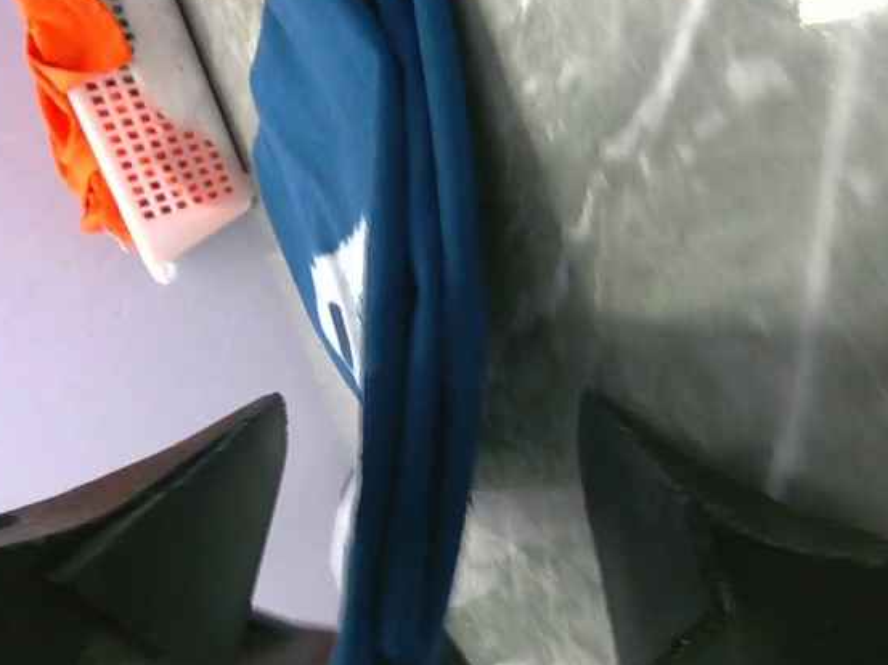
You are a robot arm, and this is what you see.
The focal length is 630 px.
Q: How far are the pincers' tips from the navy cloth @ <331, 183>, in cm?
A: 10.2cm
